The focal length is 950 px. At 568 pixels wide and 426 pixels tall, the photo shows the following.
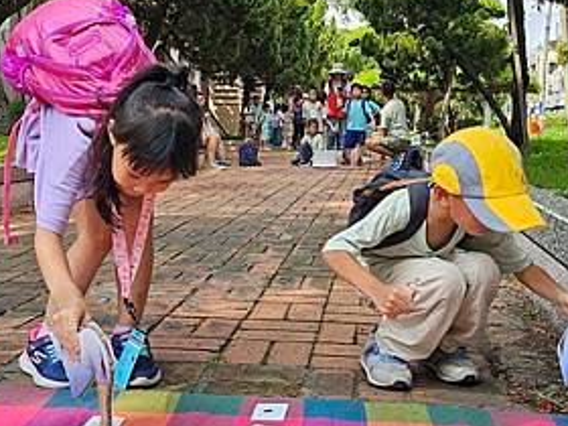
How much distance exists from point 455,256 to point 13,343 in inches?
64.8

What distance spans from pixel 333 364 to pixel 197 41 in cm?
2100

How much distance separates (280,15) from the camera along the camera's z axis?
30.9 m

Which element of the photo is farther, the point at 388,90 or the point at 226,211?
the point at 388,90

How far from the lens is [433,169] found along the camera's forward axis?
8.85ft

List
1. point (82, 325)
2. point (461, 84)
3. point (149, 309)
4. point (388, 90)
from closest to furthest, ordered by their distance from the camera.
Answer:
point (82, 325) → point (149, 309) → point (388, 90) → point (461, 84)

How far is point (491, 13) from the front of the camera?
65.5 ft

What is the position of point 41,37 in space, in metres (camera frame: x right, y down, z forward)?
(-0.71, -0.51, 2.82)

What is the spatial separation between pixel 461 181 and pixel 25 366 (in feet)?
4.99

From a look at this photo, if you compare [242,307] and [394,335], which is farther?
[242,307]

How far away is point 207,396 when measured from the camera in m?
2.84

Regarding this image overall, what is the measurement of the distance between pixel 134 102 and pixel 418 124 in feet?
93.8

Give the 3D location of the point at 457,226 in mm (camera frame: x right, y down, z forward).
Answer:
(527, 40, 2860)

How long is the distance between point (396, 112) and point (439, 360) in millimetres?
8344

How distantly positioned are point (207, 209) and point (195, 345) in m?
4.78

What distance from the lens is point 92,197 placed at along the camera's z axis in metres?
2.78

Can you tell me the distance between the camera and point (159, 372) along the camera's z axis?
3.05 m

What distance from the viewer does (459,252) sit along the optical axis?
299cm

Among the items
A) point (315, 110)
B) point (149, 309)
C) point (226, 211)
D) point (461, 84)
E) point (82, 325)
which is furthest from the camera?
point (461, 84)

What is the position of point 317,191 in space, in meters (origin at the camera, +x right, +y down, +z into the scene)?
(0.36, -0.23, 10.19)

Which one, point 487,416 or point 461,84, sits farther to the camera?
point 461,84

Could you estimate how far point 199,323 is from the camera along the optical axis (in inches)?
152

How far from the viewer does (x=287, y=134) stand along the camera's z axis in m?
27.4
